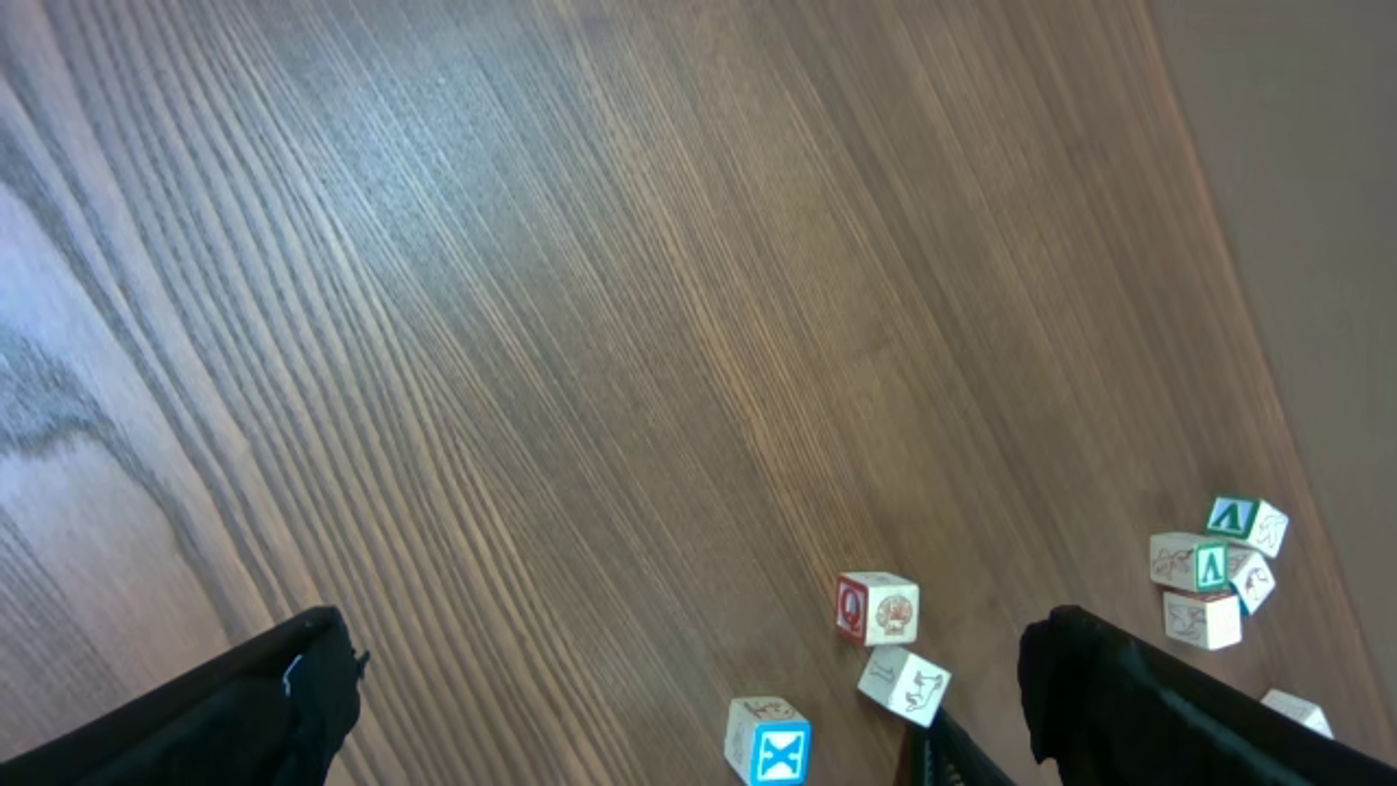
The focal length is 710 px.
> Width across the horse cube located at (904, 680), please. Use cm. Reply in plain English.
That'd be about 2.8 cm.
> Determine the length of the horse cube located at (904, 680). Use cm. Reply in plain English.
4.1 cm end to end.
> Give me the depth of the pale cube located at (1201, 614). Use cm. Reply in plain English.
That's 43.8 cm.
